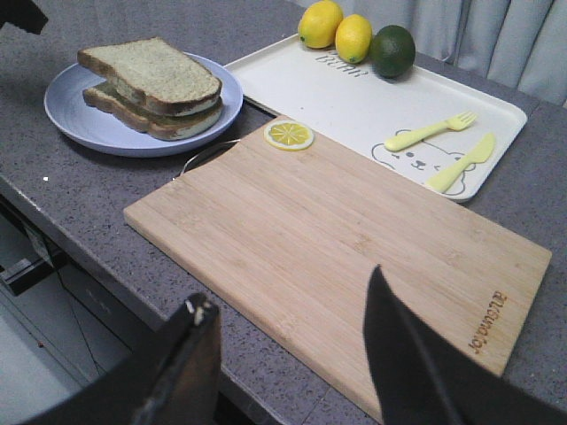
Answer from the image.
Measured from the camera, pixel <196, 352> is 84 millimetres away.
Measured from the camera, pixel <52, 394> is 1057 millimetres away.
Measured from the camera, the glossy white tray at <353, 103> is 606 millimetres away.
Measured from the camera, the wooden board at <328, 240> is 397 millimetres away.
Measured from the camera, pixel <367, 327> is 97 millimetres away.
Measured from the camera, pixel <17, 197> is 433 millimetres away.
